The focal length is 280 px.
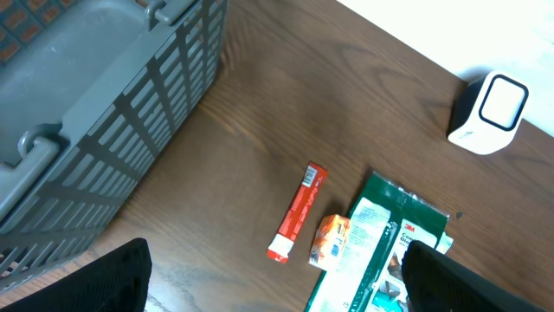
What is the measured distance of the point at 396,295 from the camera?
0.391 m

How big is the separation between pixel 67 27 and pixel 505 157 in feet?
2.594

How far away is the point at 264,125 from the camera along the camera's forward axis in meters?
0.461

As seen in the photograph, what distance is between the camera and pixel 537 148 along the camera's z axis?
0.557m

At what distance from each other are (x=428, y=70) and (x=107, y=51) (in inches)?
22.52

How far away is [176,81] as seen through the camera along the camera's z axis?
27.6 cm

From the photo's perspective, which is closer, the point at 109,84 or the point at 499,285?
the point at 109,84

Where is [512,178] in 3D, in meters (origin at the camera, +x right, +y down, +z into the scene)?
(0.442, 0.043, 0.527)

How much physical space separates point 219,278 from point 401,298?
255 mm

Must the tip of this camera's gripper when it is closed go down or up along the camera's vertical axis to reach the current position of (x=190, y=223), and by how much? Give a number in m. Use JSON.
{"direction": "down", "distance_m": 0.062}

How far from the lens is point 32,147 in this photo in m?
0.162

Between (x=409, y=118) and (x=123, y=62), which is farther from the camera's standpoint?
(x=409, y=118)

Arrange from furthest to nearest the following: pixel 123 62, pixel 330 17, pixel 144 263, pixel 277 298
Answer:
pixel 330 17 > pixel 277 298 > pixel 123 62 > pixel 144 263

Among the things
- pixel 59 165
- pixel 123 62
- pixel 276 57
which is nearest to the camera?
pixel 59 165

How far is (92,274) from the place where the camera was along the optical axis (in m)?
0.068

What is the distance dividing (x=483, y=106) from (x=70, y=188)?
0.574 metres

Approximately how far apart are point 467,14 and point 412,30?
0.092 metres

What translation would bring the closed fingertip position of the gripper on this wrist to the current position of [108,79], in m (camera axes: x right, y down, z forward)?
(-0.116, -0.086, 0.096)

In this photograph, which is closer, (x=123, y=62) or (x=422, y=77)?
(x=123, y=62)

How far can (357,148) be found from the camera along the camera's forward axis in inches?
18.96

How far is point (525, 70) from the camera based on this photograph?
0.491 meters

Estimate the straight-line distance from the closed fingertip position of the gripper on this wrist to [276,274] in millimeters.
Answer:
339

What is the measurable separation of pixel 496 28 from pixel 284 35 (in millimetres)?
352

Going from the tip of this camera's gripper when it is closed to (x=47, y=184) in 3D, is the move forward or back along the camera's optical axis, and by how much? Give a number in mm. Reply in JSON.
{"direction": "forward", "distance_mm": 80}

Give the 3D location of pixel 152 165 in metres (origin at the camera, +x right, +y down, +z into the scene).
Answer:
(-0.185, 0.014, 0.412)

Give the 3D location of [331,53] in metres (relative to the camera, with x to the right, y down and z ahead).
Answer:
(0.099, -0.191, 0.522)

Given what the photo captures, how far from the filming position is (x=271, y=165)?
1.463ft
